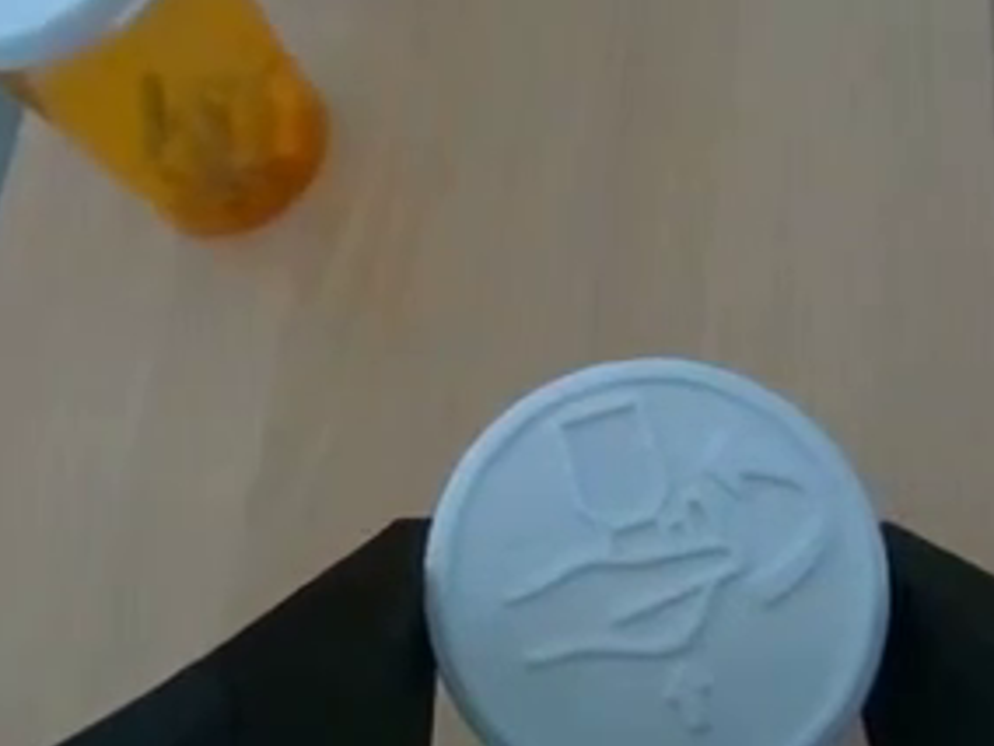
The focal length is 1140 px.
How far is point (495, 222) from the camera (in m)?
0.201
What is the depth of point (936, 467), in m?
0.170
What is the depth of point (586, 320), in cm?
19.1
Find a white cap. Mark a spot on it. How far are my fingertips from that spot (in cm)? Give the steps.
Where the fingertips would meet: pixel (661, 583), depth ≈ 11.0 cm
White cap: pixel (656, 548), depth ≈ 9.3 cm
Forward = object depth - fingertip depth = 9.3 - 11.0 = -1.7 cm
Right of the fingertips ≈ -0.2 cm
Down from the fingertips ≈ -0.6 cm
Distance = sqrt(forward^2 + right^2 + down^2) = sqrt((-1.7)^2 + (-0.2)^2 + (-0.6)^2) = 1.8 cm
